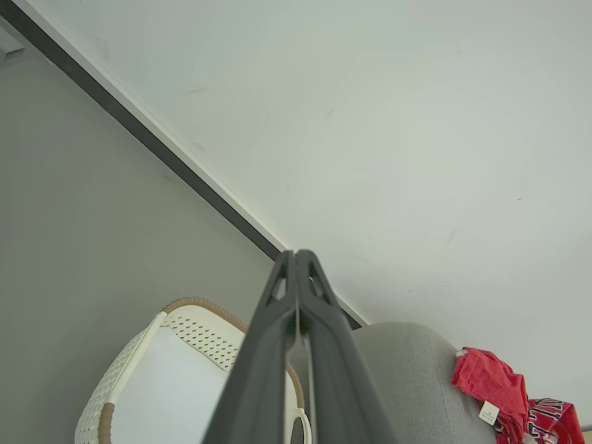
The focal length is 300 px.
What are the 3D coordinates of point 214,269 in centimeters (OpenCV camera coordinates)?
(-18.9, 11.1, 68.9)

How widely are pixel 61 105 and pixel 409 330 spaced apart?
2.791 ft

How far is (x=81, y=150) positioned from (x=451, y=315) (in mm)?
1065

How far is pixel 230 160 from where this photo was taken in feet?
2.31

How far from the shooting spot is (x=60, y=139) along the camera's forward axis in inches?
21.48

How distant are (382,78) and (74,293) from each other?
638 millimetres

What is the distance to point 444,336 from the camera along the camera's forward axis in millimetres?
996

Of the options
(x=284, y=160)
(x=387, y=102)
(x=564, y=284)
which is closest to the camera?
(x=387, y=102)

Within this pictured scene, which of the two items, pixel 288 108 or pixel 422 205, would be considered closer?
pixel 288 108

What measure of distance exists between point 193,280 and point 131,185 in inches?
9.38

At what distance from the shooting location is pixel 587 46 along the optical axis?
19.45 inches

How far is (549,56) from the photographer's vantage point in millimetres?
513

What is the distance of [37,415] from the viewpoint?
338 mm

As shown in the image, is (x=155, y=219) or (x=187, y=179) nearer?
(x=155, y=219)

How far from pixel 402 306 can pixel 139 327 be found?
2.458 ft

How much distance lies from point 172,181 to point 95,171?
0.17 meters

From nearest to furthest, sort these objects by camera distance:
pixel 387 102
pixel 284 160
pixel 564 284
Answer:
pixel 387 102 < pixel 284 160 < pixel 564 284

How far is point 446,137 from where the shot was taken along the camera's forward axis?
2.023ft

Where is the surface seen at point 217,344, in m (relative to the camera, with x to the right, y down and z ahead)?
(-0.131, 0.206, 0.492)

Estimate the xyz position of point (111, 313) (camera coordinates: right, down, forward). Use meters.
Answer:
(-0.299, 0.148, 0.468)

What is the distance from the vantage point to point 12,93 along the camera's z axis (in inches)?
20.18

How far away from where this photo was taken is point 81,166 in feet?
1.82
